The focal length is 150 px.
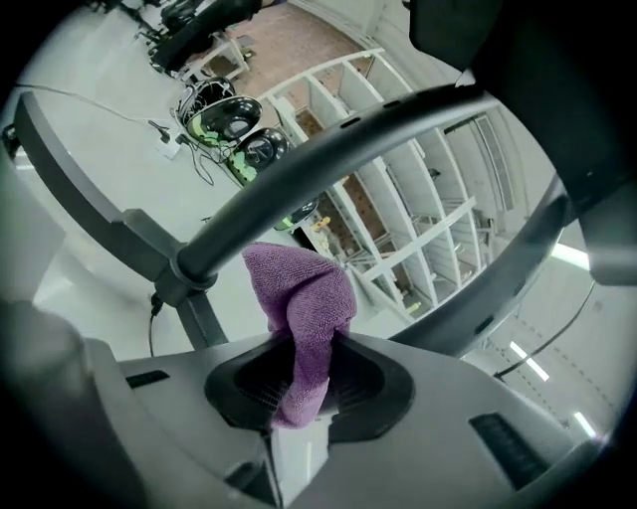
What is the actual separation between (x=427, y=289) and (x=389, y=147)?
7.013ft

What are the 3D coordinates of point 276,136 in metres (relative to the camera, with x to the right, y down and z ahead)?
(-0.243, -0.740, 0.776)

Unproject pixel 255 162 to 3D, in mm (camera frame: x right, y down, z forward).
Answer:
(-378, -587, 823)

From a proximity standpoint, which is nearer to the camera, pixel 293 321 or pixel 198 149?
pixel 293 321

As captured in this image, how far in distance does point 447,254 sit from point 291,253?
222.9 centimetres

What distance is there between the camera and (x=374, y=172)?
1322mm

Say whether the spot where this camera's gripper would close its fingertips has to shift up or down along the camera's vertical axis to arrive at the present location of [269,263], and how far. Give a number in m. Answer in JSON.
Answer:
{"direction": "up", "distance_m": 0.048}

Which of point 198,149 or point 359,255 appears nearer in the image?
point 198,149

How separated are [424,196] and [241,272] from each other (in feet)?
6.16

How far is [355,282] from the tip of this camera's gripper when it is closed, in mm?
961

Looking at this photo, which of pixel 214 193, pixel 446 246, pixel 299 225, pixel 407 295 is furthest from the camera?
pixel 407 295

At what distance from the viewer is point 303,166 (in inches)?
4.58

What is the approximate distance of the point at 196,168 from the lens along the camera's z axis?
49.9cm

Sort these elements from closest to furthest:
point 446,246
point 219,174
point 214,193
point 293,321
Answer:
point 293,321 → point 214,193 → point 219,174 → point 446,246

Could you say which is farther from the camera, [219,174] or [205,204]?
[219,174]

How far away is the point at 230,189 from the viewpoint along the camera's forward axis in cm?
72.9

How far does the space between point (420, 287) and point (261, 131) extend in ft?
8.26

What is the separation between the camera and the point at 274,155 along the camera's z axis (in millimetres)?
824

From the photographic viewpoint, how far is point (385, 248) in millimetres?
2051

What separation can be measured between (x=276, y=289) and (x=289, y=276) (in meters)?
0.01

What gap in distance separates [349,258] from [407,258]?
782 millimetres

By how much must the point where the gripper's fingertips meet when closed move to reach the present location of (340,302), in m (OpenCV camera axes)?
(0.023, -0.023, -0.012)

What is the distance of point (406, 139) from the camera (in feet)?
0.38

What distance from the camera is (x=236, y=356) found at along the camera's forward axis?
0.208 feet

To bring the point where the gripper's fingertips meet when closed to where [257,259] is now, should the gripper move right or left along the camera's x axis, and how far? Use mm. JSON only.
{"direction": "left", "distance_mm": 33}

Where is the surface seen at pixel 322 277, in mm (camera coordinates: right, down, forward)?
(5, 14, 98)

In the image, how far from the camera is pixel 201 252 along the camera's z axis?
13.9cm
